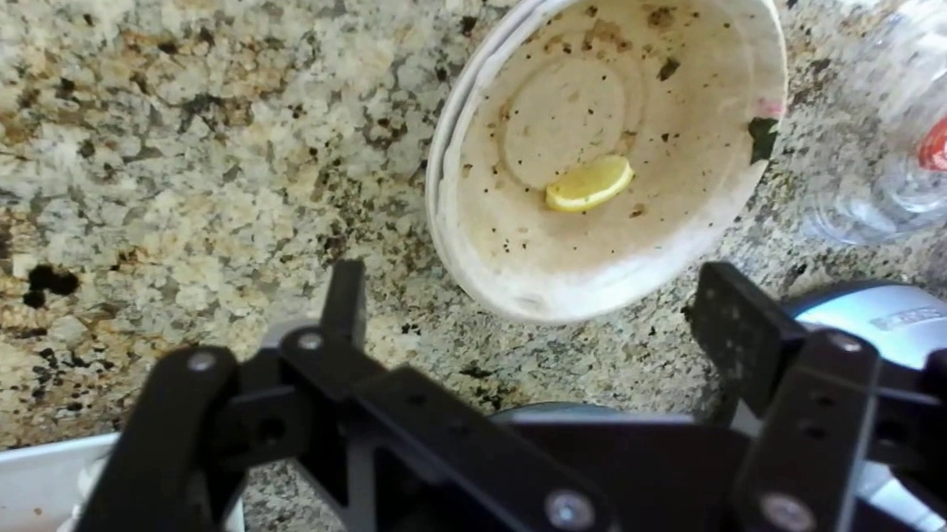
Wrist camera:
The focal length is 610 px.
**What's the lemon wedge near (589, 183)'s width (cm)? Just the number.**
2.7

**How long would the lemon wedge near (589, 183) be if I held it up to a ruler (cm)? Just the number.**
5.7

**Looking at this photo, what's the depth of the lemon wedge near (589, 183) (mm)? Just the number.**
375

